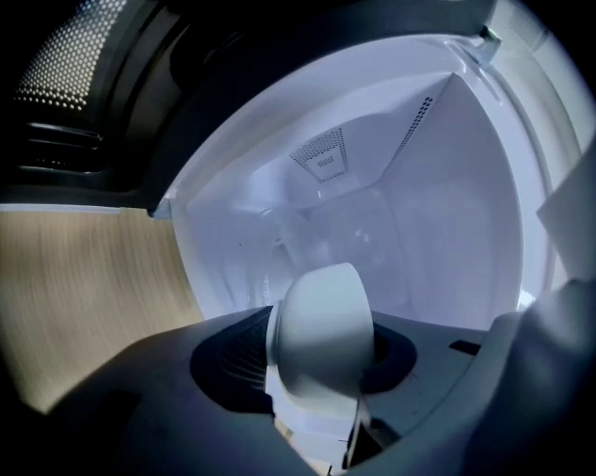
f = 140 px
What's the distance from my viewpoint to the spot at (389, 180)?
212 mm

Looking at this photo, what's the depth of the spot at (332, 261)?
312 mm

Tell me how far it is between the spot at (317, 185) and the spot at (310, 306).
201 mm

